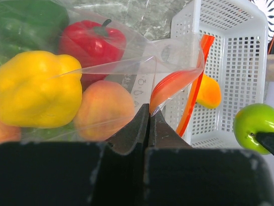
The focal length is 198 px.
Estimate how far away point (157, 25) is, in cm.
39.5
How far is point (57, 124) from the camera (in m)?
0.205
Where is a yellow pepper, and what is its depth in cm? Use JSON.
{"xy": [34, 90], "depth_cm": 17.3}
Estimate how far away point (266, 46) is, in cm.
47.2
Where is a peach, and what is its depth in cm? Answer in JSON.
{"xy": [102, 110], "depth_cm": 22.1}
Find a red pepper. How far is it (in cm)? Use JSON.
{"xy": [90, 47], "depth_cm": 23.7}
